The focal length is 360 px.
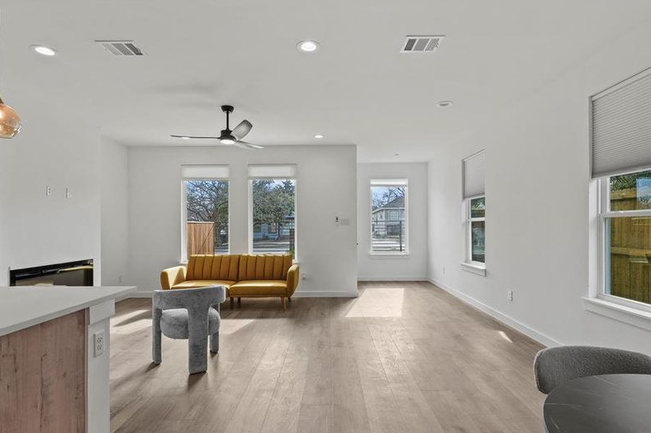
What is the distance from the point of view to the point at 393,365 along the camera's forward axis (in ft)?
10.7

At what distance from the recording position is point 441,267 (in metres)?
7.37

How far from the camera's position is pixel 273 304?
601 cm

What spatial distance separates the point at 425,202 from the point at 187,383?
677 centimetres

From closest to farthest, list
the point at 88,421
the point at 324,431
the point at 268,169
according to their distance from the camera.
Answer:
the point at 88,421
the point at 324,431
the point at 268,169

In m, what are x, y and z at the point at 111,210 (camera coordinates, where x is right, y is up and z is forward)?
(-3.69, 0.10, 6.26)

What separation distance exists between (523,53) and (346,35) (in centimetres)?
158

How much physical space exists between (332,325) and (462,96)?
3.23 metres

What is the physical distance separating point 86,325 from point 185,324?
4.78 ft

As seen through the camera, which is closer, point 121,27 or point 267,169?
point 121,27

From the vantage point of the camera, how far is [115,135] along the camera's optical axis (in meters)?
6.03

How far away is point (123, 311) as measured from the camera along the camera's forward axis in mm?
5500

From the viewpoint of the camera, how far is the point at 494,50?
3.11 meters

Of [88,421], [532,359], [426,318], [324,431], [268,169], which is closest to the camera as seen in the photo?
[88,421]

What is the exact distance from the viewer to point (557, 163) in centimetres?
358

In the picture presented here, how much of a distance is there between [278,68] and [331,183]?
3.32m

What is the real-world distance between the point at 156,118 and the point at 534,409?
5.35m

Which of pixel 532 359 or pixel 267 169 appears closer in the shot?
pixel 532 359

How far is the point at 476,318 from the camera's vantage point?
4.92 m

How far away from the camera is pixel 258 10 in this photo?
8.37ft

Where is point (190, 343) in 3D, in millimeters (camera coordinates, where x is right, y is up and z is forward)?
(-1171, -1104, 3112)

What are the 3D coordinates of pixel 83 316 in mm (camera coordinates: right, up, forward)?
(-1216, -506, 1810)

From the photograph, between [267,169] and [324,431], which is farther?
[267,169]
